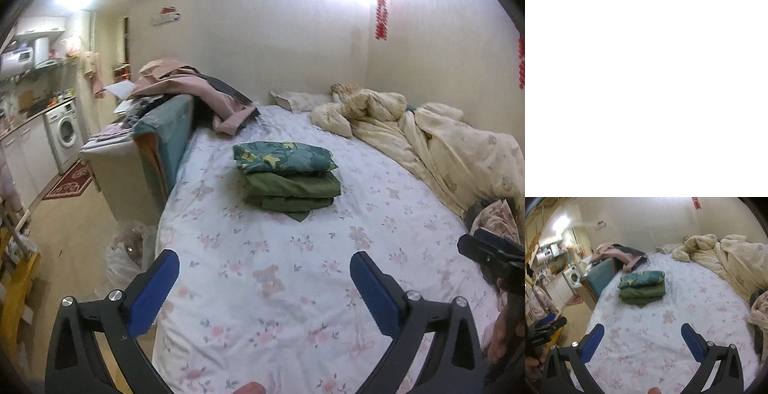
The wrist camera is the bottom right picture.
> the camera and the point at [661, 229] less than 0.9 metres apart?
No.
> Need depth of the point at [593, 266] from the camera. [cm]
The camera is 89 centimetres from the point at [593, 266].
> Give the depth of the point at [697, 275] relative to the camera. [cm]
Somewhere near 61 centimetres.
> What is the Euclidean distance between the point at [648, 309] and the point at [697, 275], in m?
Best guess: 0.46 metres.
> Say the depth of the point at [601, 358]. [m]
About 0.30 metres.
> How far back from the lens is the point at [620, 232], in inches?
Somewhere near 53 inches.
